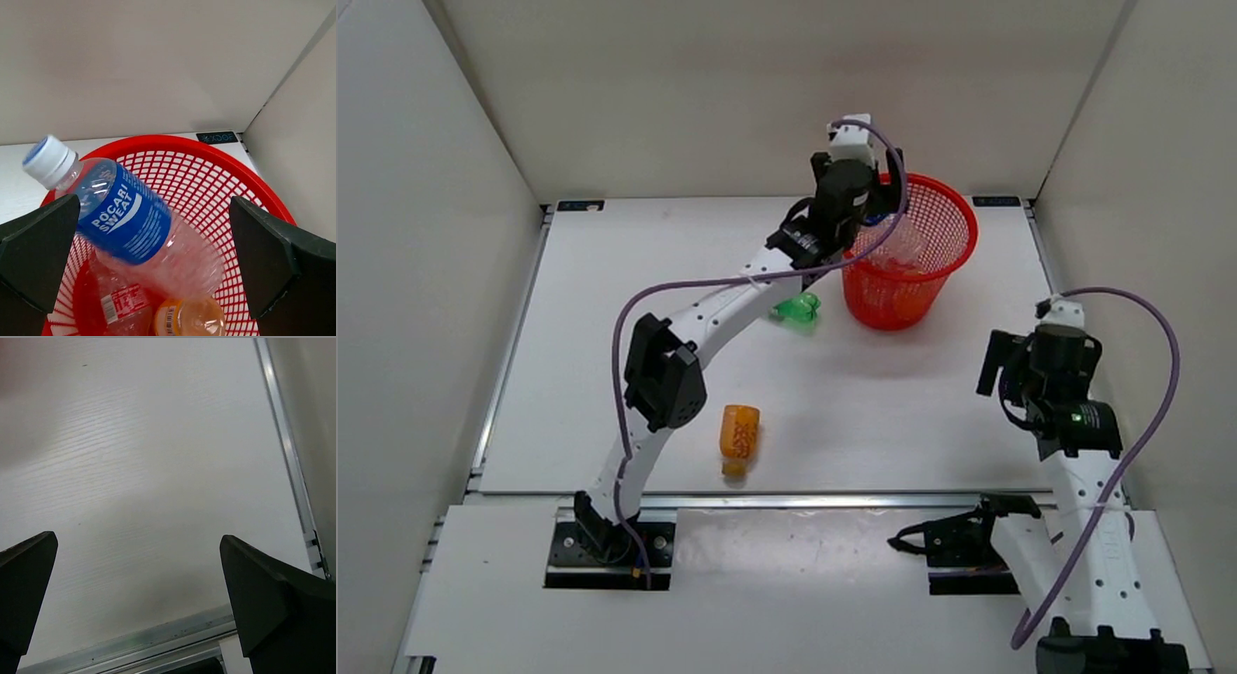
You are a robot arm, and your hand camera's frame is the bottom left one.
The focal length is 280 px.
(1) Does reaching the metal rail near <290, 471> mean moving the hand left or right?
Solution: Right
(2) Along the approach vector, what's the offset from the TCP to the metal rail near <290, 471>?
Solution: 16.8 centimetres
